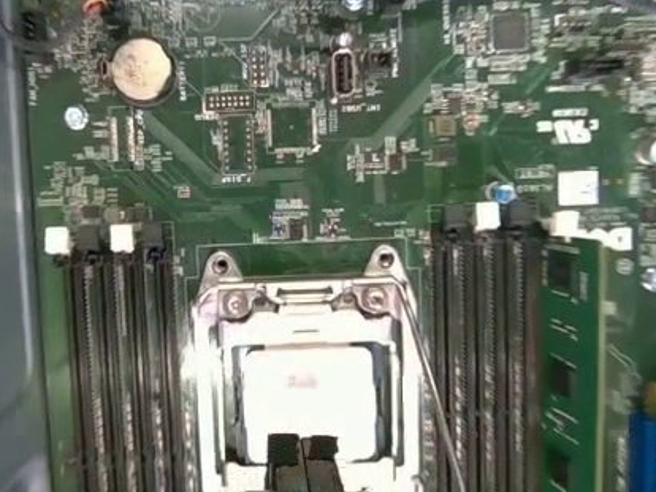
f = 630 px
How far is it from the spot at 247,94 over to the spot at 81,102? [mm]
56
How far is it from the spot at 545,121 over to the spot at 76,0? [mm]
162
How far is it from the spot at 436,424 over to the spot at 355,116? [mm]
109
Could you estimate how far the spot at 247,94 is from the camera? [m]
0.207
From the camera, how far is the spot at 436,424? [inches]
8.8
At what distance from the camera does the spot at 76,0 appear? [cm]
19.8
